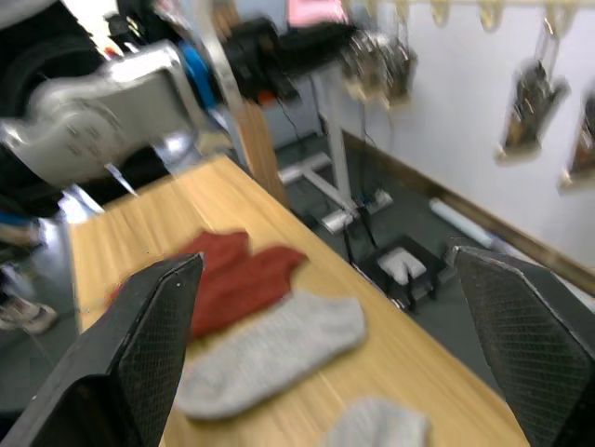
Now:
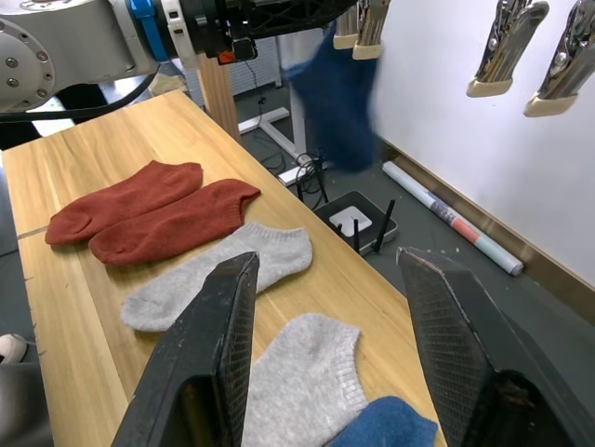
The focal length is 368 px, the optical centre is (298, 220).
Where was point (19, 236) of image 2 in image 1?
[79, 307]
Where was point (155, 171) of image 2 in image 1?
[204, 242]
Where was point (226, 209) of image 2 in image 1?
[273, 278]
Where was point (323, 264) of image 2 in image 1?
[378, 337]
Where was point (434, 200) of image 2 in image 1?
[490, 238]
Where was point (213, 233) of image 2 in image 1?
[262, 304]
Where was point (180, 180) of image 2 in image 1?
[228, 249]
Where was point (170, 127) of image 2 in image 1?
[217, 193]
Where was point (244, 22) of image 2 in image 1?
moved
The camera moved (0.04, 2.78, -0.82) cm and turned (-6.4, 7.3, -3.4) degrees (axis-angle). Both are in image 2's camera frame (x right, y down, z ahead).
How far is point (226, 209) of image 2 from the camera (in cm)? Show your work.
Match in image 1: (273, 278)
Lens distortion: small
With the camera's turn undone = (273, 278) rotated by (6.4, -7.3, 3.4) degrees = (224, 234)
Disparity in y = 234 − 209 = 25 px
Pixels from centre = 234 − 220 = 14 px
Depth = (focal length × move down − pixels from centre × move ahead) / disparity = (368 × 2.78 − 14 × (-0.82)) / 25 = (1023.04 − (-11.48)) / 25 = 1034.52 / 25 = 41.4 cm
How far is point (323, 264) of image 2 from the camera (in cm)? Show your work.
Match in image 1: (378, 337)
Lens distortion: small
With the camera's turn undone = (378, 337) rotated by (6.4, -7.3, 3.4) degrees = (323, 294)
Disparity in y = 294 − 264 = 30 px
Pixels from centre = 294 − 220 = 74 px
Depth = (focal length × move down − pixels from centre × move ahead) / disparity = (368 × 2.78 − 74 × (-0.82)) / 30 = (1023.04 − (-60.68)) / 30 = 1083.72 / 30 = 36.1 cm
